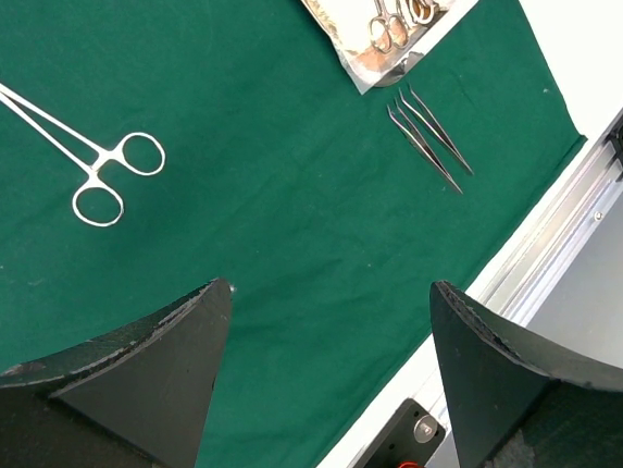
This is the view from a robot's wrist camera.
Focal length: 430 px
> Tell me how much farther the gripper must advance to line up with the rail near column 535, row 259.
22.0 cm
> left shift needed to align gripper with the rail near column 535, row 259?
nope
